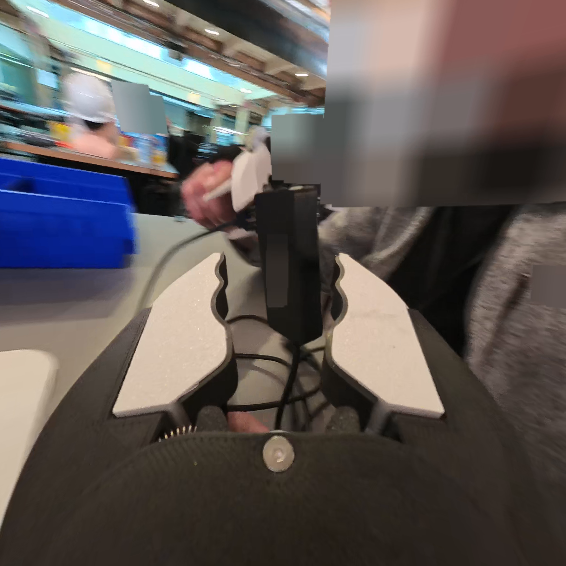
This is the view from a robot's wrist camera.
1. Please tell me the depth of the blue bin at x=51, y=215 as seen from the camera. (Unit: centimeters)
Roughly 31 centimeters from the viewpoint.
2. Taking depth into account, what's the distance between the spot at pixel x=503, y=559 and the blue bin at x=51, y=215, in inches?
Straight line: 17 inches.
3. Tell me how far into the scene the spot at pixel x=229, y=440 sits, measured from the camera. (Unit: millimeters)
It's 52 millimeters away.
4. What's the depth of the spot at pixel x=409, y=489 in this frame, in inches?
Approximately 2 inches.
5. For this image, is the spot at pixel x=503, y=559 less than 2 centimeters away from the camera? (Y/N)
N
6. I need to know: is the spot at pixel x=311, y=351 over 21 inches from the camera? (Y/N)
N
